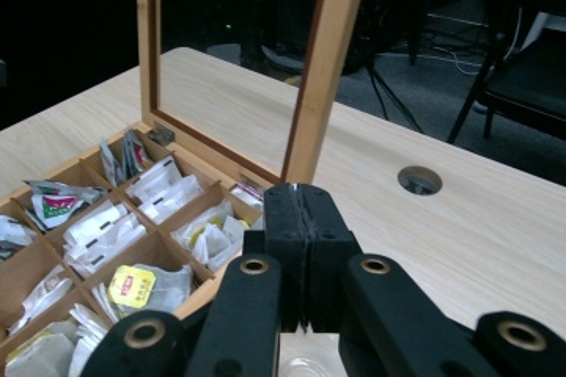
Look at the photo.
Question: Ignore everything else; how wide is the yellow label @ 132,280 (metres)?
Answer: 0.031

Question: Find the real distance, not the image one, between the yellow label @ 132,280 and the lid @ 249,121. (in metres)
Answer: 0.163

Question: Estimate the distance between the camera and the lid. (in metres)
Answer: 0.306

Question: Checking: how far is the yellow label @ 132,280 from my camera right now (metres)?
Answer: 0.261

